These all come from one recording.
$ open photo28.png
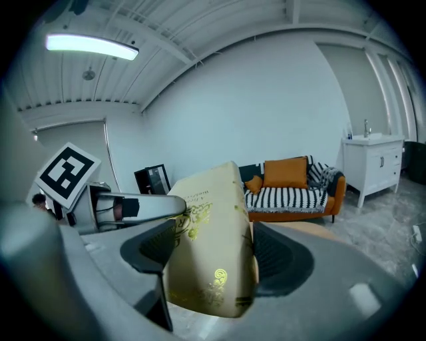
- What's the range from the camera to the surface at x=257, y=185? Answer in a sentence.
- The estimated depth of the surface at x=257, y=185 from the camera is 3.6 feet.
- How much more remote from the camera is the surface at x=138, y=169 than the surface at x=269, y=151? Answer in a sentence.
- The front-to-back separation from the surface at x=269, y=151 back to the surface at x=138, y=169 is 2.8 feet.
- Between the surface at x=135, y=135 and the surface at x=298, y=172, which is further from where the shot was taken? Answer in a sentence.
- Measured from the camera, the farther of the surface at x=298, y=172 and the surface at x=135, y=135 is the surface at x=135, y=135.
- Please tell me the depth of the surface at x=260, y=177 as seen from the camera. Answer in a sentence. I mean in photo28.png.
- Measured from the camera, the surface at x=260, y=177 is 4.3 feet away.
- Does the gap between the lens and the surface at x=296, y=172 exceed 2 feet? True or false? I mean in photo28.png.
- true
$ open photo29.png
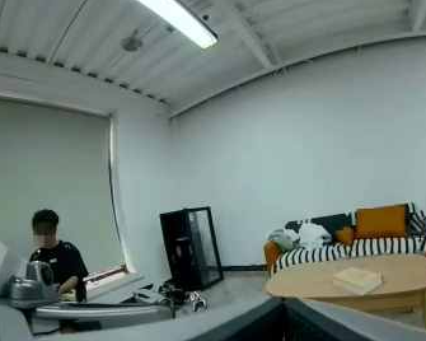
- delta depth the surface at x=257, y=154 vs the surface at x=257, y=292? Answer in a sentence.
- Relative to the surface at x=257, y=292, the surface at x=257, y=154 is further back by 2.5 feet.
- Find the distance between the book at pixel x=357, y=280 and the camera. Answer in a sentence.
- The distance from the camera to the book at pixel x=357, y=280 is 2.0 feet.
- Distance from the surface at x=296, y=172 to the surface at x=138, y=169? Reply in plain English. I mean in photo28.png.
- Straight-line distance, the surface at x=138, y=169 to the surface at x=296, y=172: 9.9 feet.
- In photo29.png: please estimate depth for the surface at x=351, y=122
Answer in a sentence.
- The camera's distance to the surface at x=351, y=122 comes out to 6.0 feet.
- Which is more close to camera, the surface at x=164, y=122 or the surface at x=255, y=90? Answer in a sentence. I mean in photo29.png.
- Between the surface at x=164, y=122 and the surface at x=255, y=90, the one that comes first in depth is the surface at x=255, y=90.
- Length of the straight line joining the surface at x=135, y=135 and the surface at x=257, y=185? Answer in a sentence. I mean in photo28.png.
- The surface at x=135, y=135 and the surface at x=257, y=185 are 9.5 feet apart.
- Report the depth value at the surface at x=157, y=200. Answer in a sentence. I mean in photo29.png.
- As far as I can tell, the surface at x=157, y=200 is 9.8 feet from the camera.
